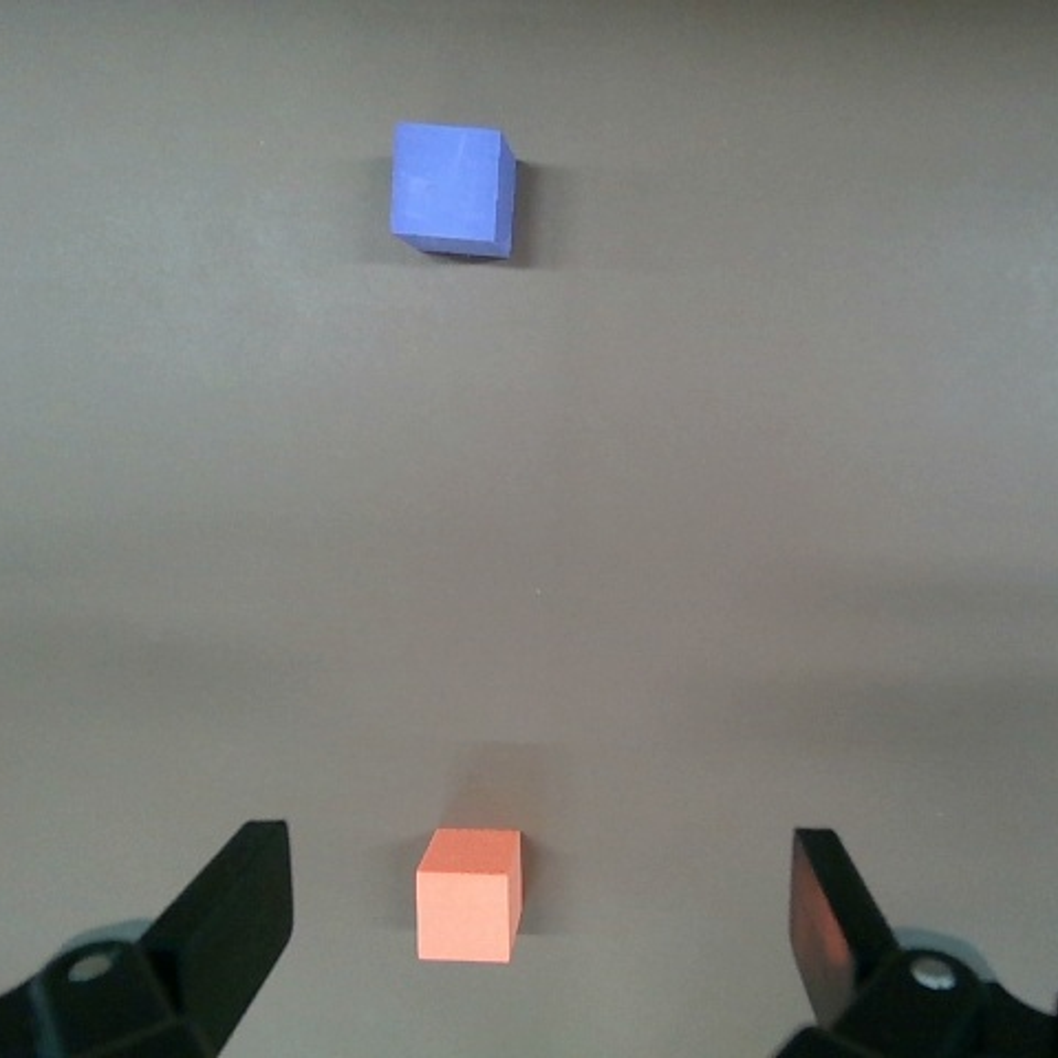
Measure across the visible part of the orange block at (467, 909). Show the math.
Actual size: about 8.4 cm
Opposite edges: (466, 962), (471, 828)
Apparent size = sqrt((471 - 466)^2 + (962 - 828)^2) = 134 px
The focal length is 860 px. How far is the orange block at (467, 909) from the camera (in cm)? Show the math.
Distance = focal length * actual size / apparent size = 860 * 8.4 / 134 = 53.9 cm
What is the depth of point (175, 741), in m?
0.595
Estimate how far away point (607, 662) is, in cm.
57.5
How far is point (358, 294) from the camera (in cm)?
54.0
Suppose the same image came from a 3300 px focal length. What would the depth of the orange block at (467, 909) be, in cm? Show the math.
Distance = focal length * actual size / apparent size = 3300 * 8.4 / 134 = 206.9 cm
